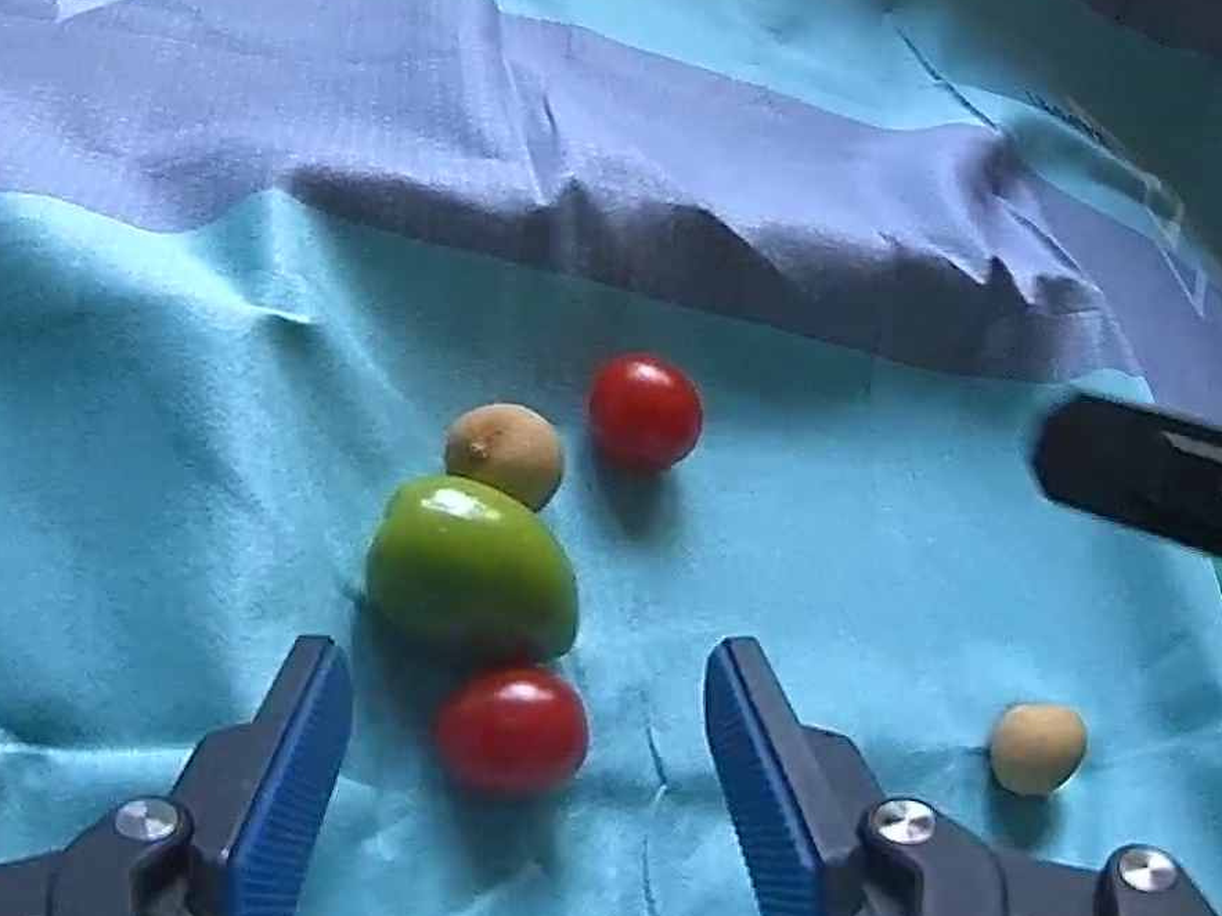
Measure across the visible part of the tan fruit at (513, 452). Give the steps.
True size ≈ 2.6 cm
Opposite edges: (453, 424), (562, 475)
Apparent size = √((562 - 453)² + (475 - 424)²) = 120 px
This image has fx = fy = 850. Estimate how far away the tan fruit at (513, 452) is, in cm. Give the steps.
Depth = focal length × true size / apparent size = 850 × 2.6 / 120 = 18.4 cm
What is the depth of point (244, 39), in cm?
25.0
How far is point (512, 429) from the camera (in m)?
0.179
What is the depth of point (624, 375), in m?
0.200
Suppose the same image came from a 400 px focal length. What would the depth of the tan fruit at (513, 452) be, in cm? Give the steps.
Depth = focal length × true size / apparent size = 400 × 2.6 / 120 = 8.7 cm
